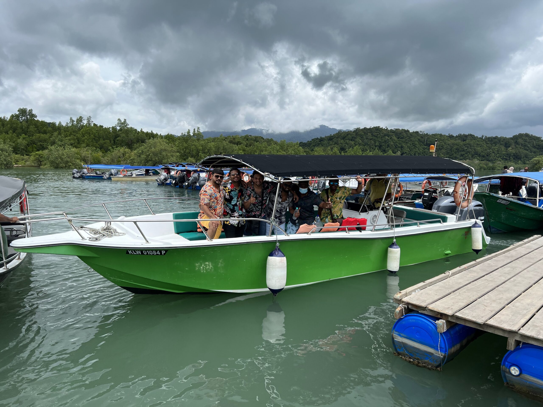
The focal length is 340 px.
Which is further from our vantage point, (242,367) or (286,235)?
(286,235)

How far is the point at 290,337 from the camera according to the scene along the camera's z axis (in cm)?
502

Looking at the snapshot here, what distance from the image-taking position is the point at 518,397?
371cm

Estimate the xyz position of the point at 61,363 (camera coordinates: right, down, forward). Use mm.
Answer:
(-2647, 2011, 4293)

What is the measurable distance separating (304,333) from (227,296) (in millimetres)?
1598

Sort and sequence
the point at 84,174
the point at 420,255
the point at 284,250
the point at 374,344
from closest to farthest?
the point at 374,344 < the point at 284,250 < the point at 420,255 < the point at 84,174

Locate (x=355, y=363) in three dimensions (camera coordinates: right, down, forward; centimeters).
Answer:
(109, 207, 441)

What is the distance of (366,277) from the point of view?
284 inches

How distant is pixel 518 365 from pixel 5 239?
282 inches

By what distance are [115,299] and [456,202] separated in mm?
7832

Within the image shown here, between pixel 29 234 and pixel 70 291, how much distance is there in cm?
206

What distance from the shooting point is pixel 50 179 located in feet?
130

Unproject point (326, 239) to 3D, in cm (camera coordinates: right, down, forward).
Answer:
(100, 65, 614)

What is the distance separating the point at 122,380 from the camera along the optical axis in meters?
3.99

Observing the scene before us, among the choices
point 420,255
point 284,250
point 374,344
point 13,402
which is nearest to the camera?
point 13,402

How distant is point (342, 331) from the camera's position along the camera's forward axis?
17.1ft

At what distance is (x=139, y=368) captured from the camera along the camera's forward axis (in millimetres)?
4219

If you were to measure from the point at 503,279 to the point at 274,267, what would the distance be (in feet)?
11.5

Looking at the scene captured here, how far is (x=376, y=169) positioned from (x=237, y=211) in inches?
109

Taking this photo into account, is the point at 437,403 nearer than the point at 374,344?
Yes

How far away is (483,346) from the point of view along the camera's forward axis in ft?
15.5

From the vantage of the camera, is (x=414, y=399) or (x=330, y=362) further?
(x=330, y=362)

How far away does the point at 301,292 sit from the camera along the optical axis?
21.1ft
